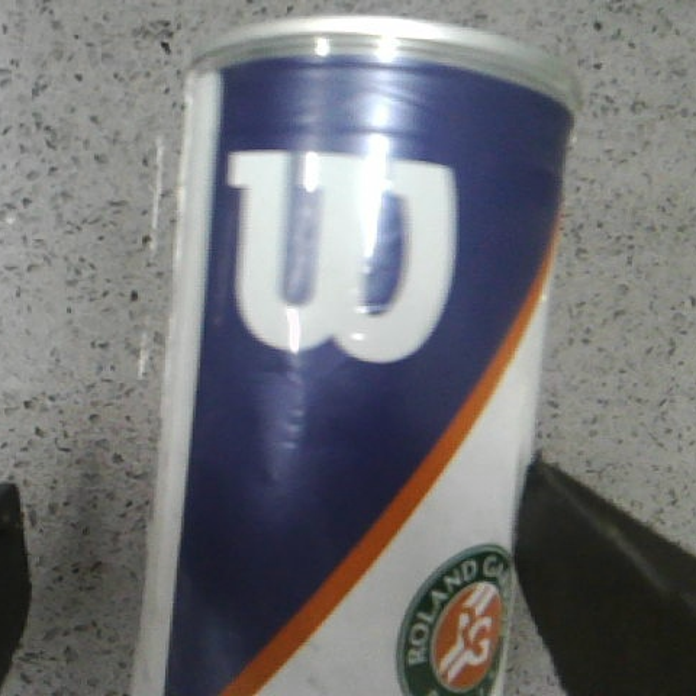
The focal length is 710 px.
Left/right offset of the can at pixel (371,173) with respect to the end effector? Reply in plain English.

Should be 1.3 cm right.

